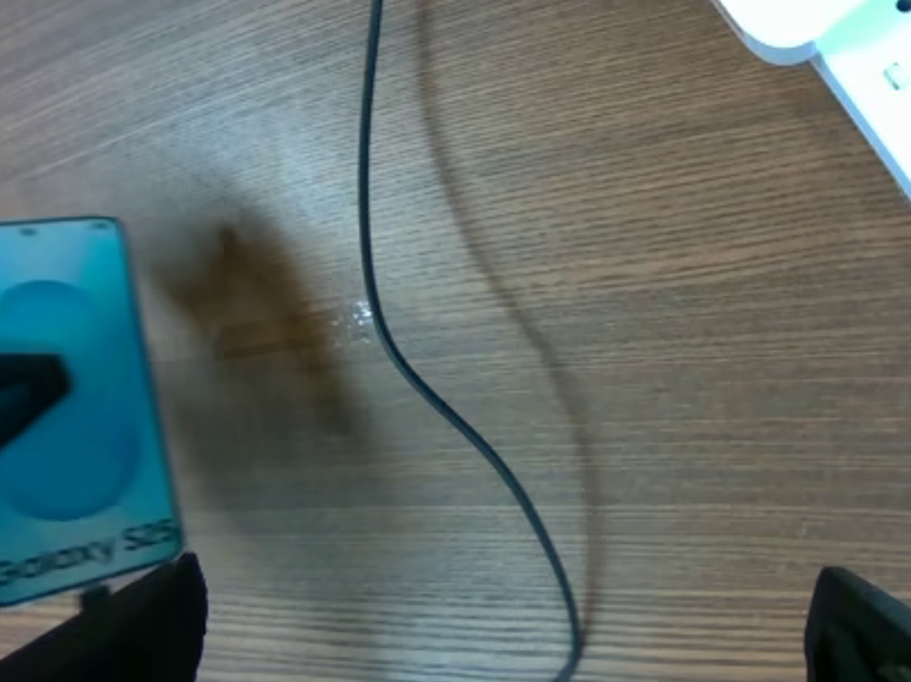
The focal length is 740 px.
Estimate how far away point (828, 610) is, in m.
0.089
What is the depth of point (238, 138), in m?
0.321
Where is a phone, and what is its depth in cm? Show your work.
Position in the image: (32, 292)
Edge pixels: (16, 223), (86, 584)
Size in the image = sqrt((86 - 16)^2 + (584 - 223)^2) = 368 px
Real size ≈ 14.3 cm
Distance = focal length * real size / size in the image = 740 * 14.3 / 368 = 28.8 cm
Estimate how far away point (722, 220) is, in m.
0.257
